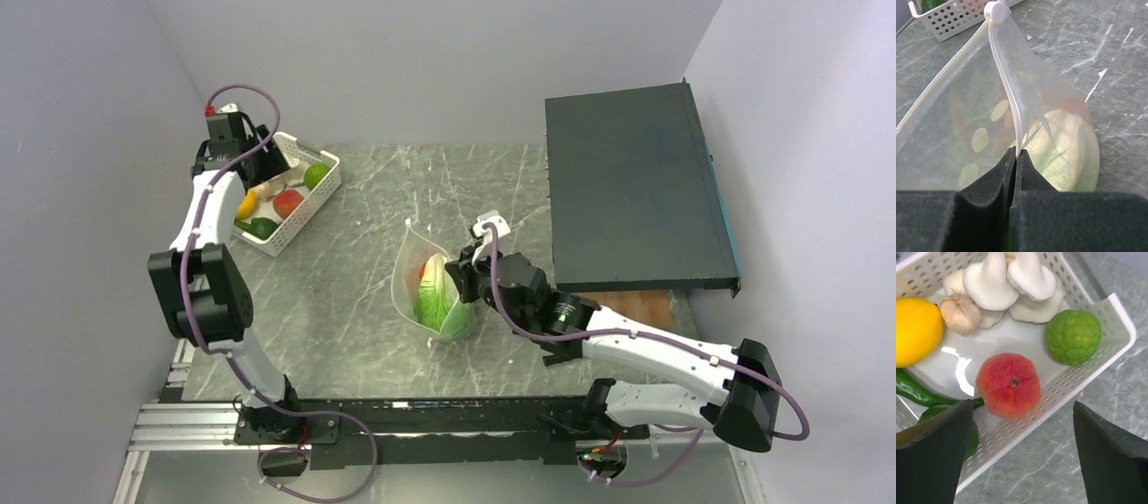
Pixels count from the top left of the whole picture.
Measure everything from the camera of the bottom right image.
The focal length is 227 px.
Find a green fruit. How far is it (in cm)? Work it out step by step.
Location: (1073, 337)
Edges: (1070, 365), (1075, 310)
Apparent size = sqrt((1075 - 1070)**2 + (365 - 310)**2) = 55 px
Actual size ~ 6.9 cm
Distance = focal length * actual size / apparent size = 227 * 6.9 / 55 = 28.5 cm
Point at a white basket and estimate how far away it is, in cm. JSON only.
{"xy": [1120, 330], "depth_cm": 28.0}
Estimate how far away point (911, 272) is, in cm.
22.4
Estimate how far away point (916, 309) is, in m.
0.238
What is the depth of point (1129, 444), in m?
0.080
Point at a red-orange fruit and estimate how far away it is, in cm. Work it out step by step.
Location: (1008, 386)
Edges: (997, 355), (1020, 418)
Apparent size = sqrt((1020 - 997)**2 + (418 - 355)**2) = 67 px
Actual size ~ 7.5 cm
Distance = focal length * actual size / apparent size = 227 * 7.5 / 67 = 25.4 cm
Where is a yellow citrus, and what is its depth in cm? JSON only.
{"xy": [903, 331], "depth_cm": 23.0}
